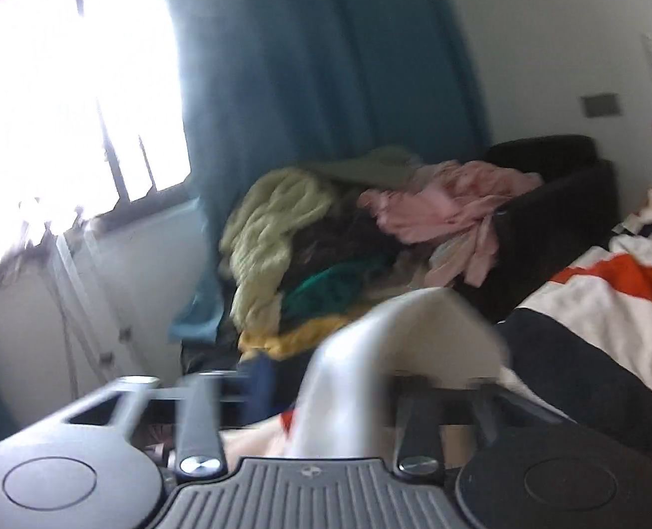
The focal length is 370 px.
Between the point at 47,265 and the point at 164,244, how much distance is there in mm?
502

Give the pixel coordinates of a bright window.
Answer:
(59,111)

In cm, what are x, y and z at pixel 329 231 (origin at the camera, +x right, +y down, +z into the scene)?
(1.1, -9.1, 102.6)

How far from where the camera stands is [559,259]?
0.886 m

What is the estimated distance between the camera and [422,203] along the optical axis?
103.2 centimetres

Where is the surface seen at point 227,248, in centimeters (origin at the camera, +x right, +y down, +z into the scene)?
(-30.7, -5.1, 114.0)

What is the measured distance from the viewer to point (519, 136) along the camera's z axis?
1513mm

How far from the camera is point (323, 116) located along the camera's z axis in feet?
4.377

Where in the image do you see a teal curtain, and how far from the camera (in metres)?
(308, 61), 1.283 metres

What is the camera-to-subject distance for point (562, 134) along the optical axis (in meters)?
1.272

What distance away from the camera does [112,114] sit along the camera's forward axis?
1.256 meters

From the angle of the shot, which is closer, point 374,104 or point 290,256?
point 290,256

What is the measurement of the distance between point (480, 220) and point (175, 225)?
102.4 cm

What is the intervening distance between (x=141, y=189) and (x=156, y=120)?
0.952 feet

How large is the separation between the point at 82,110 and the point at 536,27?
1.920m

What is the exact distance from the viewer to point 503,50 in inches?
53.00

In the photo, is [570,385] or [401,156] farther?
[401,156]

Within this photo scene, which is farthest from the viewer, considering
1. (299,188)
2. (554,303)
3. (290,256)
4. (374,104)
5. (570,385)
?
(374,104)

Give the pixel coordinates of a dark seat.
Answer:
(572, 200)

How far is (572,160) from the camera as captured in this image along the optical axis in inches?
46.74
